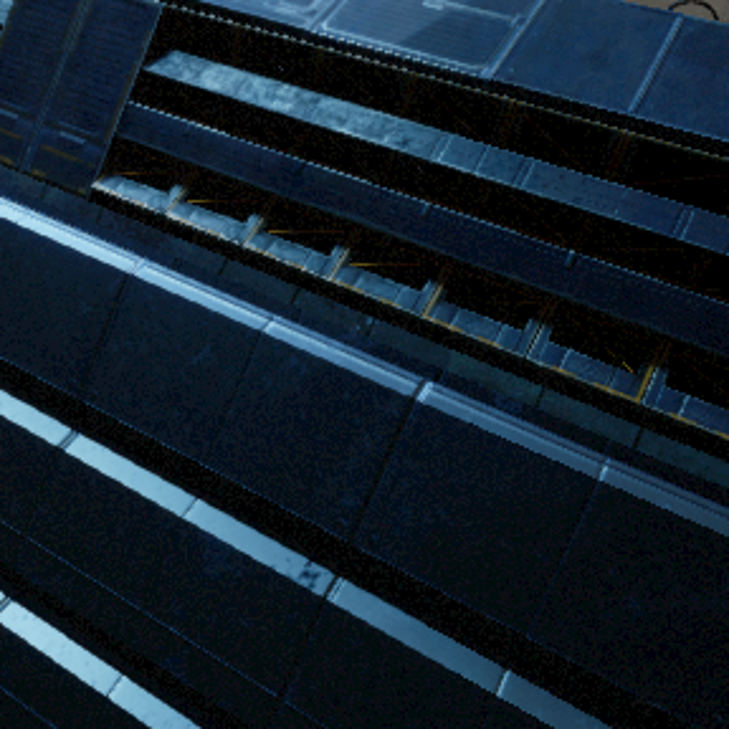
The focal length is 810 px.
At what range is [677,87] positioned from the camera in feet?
13.3

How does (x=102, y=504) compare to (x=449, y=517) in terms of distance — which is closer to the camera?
(x=449, y=517)

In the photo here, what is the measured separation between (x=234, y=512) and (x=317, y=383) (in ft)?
2.59

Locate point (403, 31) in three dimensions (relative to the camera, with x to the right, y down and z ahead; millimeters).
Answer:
(168, -1717, 4261)

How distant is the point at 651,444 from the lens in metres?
3.73

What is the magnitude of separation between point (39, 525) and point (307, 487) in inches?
55.9

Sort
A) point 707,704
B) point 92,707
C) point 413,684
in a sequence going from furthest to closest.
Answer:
point 92,707
point 413,684
point 707,704

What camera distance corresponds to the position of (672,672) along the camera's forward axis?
10.7ft

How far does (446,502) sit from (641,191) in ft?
5.40

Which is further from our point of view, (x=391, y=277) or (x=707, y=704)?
(x=391, y=277)

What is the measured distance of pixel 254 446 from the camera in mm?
3642

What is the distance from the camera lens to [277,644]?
11.7 feet

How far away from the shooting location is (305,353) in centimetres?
362

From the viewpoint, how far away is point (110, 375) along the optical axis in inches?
150

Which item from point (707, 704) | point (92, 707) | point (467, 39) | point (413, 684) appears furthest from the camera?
point (467, 39)

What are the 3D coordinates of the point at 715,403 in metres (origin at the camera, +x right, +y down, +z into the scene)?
(1.47, 0.17, 3.88)

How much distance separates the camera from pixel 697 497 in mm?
3363

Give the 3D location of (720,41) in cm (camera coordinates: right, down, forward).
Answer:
(166, -156, 429)

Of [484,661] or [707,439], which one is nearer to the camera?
[484,661]

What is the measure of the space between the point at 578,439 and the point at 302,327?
1296mm

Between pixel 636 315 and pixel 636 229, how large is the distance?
0.39 metres

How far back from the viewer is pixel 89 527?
3794 mm

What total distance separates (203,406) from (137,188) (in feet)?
4.72
